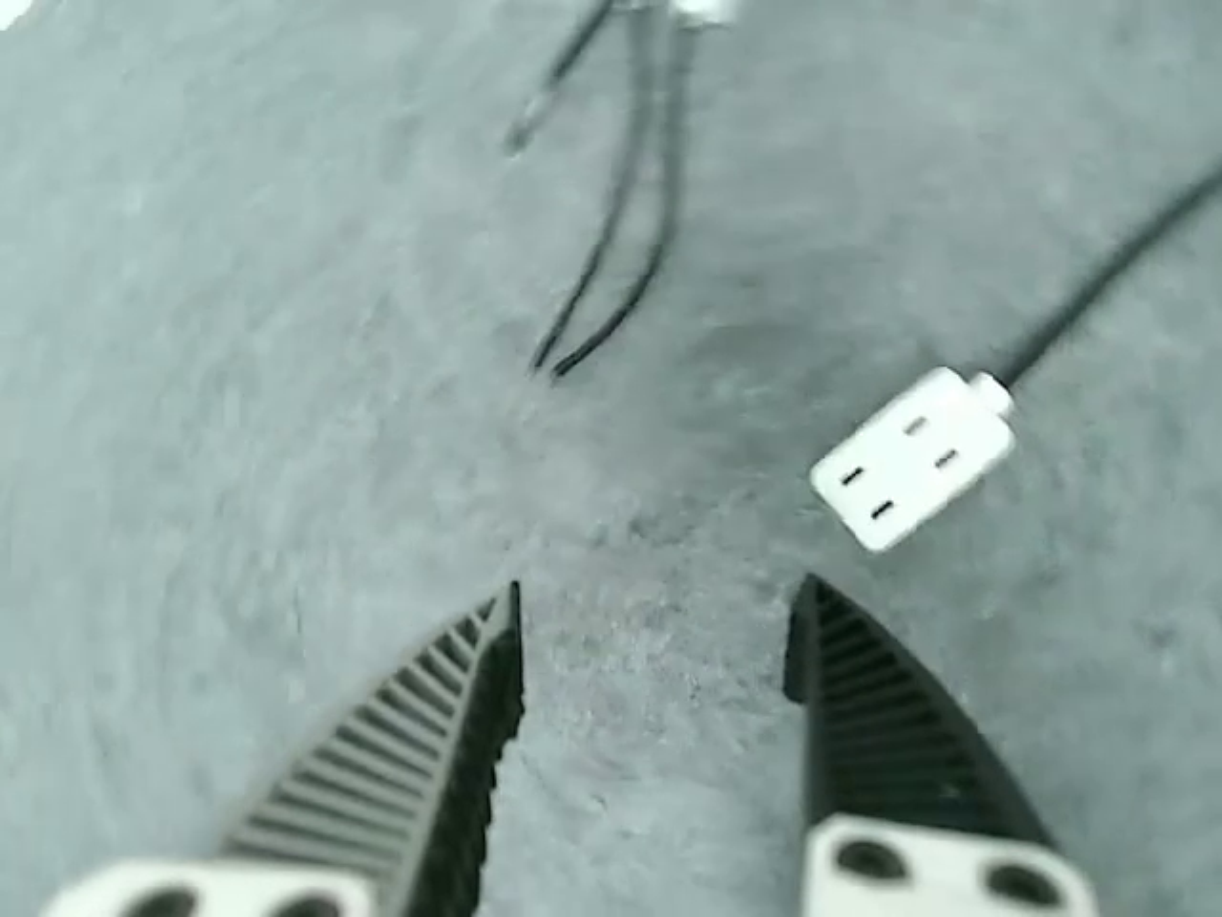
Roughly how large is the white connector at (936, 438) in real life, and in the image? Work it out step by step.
Actual size ≈ 6.0 cm
Endpoints: (841, 518), (999, 386)
Size in the image = √((999 - 841)² + (518 - 386)²) = 206 px
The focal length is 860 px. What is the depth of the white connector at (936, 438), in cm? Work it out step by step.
Depth = focal length · actual size / size in the image = 860 · 6.0 / 206 = 25.0 cm
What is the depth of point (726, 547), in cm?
26.3
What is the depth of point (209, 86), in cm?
33.9
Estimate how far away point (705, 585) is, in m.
0.26
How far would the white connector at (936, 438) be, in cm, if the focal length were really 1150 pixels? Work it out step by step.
Depth = focal length · actual size / size in the image = 1150 · 6.0 / 206 = 33.5 cm
